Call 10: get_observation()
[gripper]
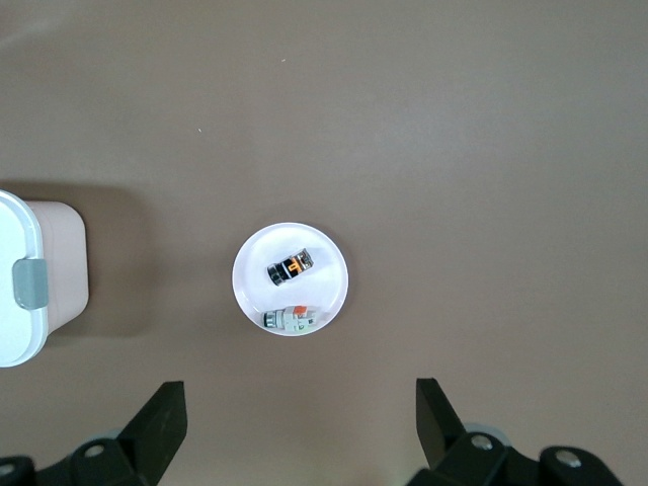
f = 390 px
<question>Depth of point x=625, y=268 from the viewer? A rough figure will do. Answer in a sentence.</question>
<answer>The camera sees point x=625, y=268 at a depth of 61 cm.</answer>
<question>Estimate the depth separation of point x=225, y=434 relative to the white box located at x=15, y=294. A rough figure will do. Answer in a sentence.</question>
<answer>The depth of point x=225, y=434 exceeds that of the white box located at x=15, y=294 by 19 cm.</answer>
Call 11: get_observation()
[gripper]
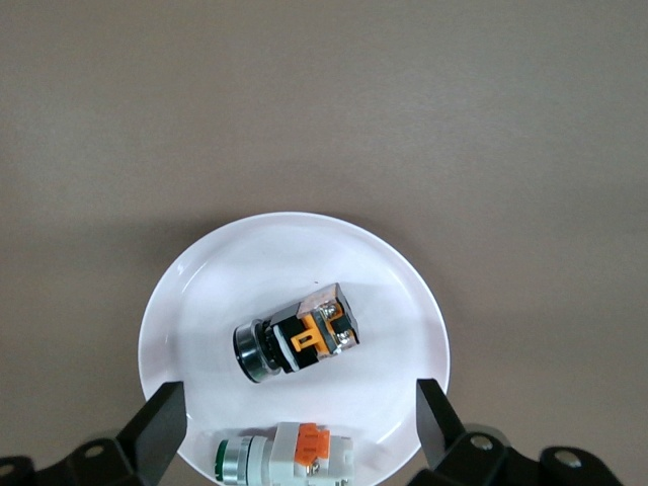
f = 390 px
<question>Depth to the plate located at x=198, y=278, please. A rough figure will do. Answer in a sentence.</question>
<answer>Judging by eye, the plate located at x=198, y=278 is 24 cm from the camera.</answer>
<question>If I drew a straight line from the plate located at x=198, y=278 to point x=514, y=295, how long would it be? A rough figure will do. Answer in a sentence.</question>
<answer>The Euclidean distance from the plate located at x=198, y=278 to point x=514, y=295 measures 19 cm.</answer>
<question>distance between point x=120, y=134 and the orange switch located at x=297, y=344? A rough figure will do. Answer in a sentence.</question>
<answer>The 3D distance between point x=120, y=134 and the orange switch located at x=297, y=344 comes to 16 cm.</answer>
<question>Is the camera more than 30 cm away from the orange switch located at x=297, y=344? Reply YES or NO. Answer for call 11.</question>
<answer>NO.</answer>
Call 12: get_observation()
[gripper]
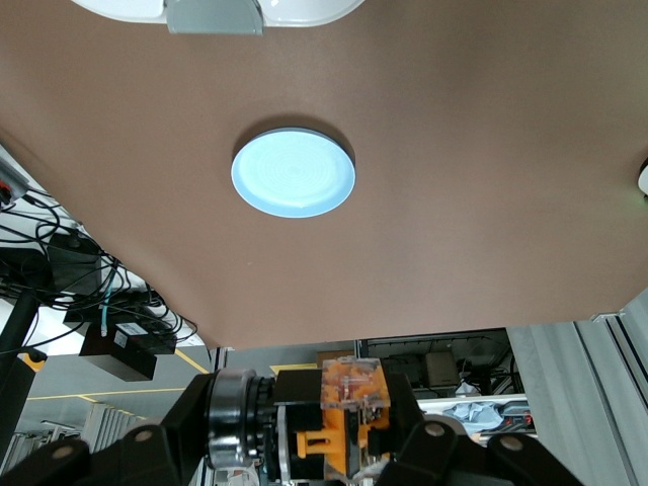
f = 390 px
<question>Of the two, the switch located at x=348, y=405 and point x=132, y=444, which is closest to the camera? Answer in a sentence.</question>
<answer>Checking the switch located at x=348, y=405 against point x=132, y=444, the one with less depth is point x=132, y=444.</answer>
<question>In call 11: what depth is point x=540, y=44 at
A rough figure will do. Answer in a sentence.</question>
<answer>In camera coordinates, point x=540, y=44 has a depth of 22 cm.</answer>
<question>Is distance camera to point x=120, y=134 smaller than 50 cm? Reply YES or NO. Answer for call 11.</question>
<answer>YES.</answer>
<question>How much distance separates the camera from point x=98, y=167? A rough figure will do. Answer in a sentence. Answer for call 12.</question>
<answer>Point x=98, y=167 appears at a camera distance of 59 cm.</answer>
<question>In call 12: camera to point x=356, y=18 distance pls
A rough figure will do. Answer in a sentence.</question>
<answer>The camera is separated from point x=356, y=18 by 42 cm.</answer>
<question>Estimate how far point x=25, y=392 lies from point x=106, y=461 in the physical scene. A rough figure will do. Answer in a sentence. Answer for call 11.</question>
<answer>From point x=106, y=461 to point x=25, y=392 it is 22 cm.</answer>
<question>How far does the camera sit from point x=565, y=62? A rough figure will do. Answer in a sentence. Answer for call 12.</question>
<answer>Relative to the camera, point x=565, y=62 sits at a depth of 47 cm.</answer>
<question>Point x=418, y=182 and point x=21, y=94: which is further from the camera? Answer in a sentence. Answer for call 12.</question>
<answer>Of point x=418, y=182 and point x=21, y=94, the one farther from the camera is point x=418, y=182.</answer>
